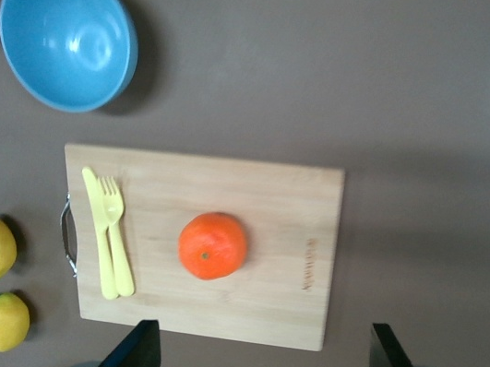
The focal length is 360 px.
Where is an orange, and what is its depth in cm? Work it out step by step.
Location: (212, 241)
Edge pixels: (178, 246), (246, 246)
Span in pixels = 246 − 178 = 68 px
Actual span ≈ 7.4 cm
Distance = focal length × actual span / span in pixels = 360 × 7.4 / 68 = 39.2 cm
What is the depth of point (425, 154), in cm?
39.8
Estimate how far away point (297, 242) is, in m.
0.428
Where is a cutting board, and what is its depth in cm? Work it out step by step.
Location: (271, 302)
Edge pixels: (75, 235), (333, 260)
Span in pixels = √((333 − 75)² + (260 − 235)²) = 259 px
Actual span ≈ 32.7 cm
Distance = focal length × actual span / span in pixels = 360 × 32.7 / 259 = 45.5 cm
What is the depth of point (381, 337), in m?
0.137
